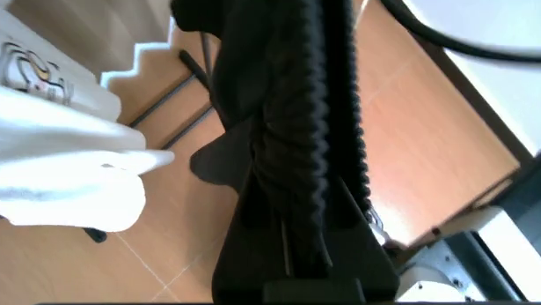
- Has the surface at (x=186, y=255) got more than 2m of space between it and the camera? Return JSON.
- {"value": false}
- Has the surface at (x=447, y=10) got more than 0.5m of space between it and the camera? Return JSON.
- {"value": true}
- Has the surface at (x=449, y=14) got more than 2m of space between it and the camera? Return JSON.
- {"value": false}
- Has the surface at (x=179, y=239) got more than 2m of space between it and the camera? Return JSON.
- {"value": false}
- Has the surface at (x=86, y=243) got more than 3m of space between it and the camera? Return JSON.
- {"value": false}
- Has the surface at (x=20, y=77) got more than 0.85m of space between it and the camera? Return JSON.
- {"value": false}
